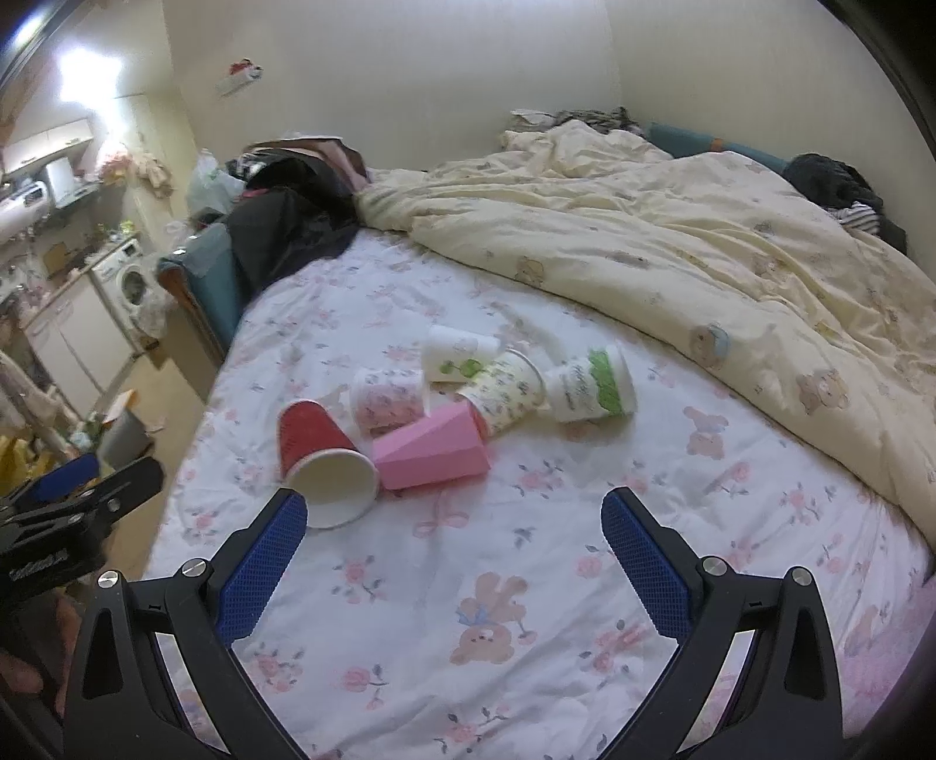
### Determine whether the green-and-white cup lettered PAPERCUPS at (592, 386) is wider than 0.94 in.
Yes

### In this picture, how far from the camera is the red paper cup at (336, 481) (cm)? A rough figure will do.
30 cm

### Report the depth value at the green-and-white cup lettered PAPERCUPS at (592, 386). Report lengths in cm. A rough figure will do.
31 cm

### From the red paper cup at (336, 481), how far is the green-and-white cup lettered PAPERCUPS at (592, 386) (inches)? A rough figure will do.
10 in

